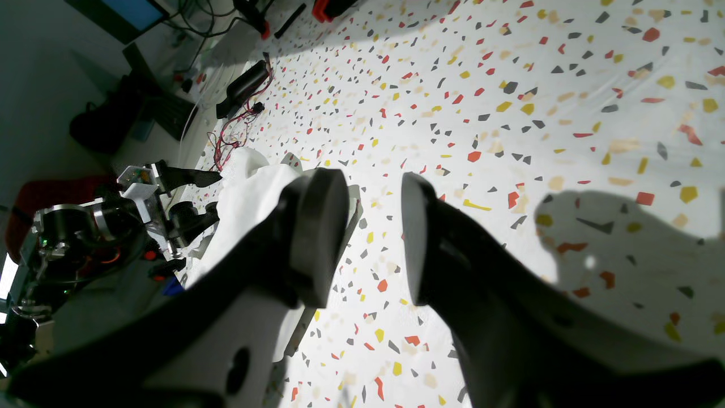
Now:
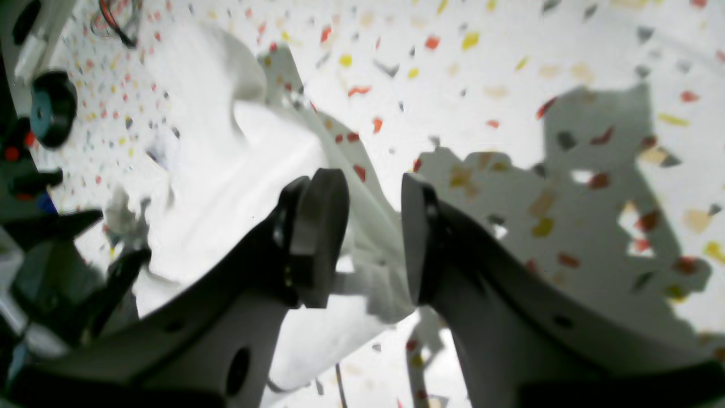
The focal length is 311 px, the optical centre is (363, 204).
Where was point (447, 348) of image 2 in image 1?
[366, 291]
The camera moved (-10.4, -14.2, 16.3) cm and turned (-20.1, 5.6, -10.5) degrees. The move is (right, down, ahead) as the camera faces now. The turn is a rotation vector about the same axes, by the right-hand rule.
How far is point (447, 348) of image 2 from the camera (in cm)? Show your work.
Same point in image 1: (366, 291)
Lens distortion: small
Corrected for the turn = (366, 291) rotated by (20.1, -5.6, 10.5) degrees = (330, 177)
Disparity in y = 177 − 348 = -171 px
Pixels from centre = 177 − 204 = -27 px
Depth = (focal length × move down − pixels from centre × move ahead) ÷ disparity = (311 × (-14.2) − (-27) × 16.3) ÷ (-171) = (-4416.2 − (-440.1)) ÷ (-171) = -3976.1 ÷ (-171) = 23.3 cm
